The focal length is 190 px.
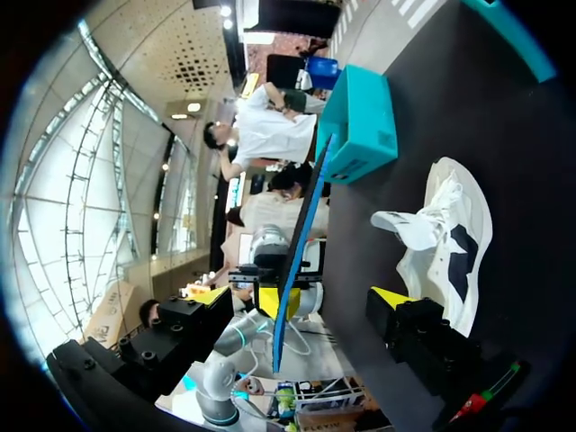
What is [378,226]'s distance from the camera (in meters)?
0.211

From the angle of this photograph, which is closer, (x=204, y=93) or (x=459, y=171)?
(x=459, y=171)

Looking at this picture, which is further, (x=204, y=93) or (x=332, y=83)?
(x=204, y=93)

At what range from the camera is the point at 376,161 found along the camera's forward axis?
0.470 meters

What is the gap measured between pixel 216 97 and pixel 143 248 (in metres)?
5.462

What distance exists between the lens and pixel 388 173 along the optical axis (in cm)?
46.1

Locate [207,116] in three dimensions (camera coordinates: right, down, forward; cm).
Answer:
(-326.6, -367.9, 532.3)

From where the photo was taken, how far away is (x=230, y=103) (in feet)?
17.700

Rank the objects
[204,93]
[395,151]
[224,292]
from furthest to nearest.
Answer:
[204,93], [395,151], [224,292]

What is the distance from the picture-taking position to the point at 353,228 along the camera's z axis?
0.672 metres

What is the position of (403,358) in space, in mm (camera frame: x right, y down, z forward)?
(45, 60, 58)

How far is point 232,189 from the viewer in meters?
6.539

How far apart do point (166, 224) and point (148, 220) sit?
927 mm

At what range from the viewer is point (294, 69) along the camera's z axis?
473.0cm

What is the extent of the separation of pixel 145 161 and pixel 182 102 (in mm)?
2580

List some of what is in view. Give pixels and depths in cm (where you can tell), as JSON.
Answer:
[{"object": "insole", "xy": [297, 244]}, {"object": "shoe", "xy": [450, 238], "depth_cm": 17.9}]

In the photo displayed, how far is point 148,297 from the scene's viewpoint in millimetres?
3932

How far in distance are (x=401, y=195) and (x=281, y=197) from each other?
4.614 feet
